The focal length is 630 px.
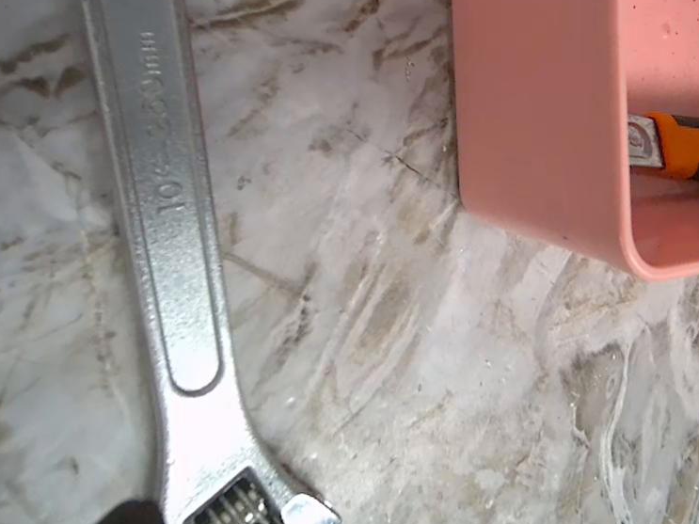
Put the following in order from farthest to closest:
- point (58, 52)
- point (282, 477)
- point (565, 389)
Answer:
point (565, 389) → point (282, 477) → point (58, 52)

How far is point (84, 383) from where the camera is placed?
17.9 cm

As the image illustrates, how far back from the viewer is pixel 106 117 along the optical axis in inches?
6.49

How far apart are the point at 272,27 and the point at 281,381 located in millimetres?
96

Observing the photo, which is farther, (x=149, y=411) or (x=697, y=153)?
(x=697, y=153)

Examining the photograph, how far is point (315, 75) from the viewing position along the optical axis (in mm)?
190

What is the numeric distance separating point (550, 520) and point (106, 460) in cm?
15.6

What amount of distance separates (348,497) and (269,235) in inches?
3.17

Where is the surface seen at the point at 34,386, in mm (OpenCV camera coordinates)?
(-73, 26, 175)

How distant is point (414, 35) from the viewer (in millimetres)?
201

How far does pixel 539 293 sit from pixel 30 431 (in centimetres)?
15.8

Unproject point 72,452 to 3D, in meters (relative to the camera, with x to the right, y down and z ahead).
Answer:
(-0.066, 0.042, 0.180)

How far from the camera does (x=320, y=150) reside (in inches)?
7.64

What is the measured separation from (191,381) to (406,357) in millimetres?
68

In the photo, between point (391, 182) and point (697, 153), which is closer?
point (391, 182)

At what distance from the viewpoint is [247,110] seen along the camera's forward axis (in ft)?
0.60

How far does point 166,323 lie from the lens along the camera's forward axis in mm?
175

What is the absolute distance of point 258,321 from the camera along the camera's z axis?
0.19 meters

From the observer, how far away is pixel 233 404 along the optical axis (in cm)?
18.3

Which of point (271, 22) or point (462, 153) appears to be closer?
point (271, 22)

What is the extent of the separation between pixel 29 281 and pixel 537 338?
0.16m

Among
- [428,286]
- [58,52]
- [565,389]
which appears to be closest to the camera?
[58,52]

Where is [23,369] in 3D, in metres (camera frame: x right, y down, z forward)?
(-0.075, 0.022, 0.173)
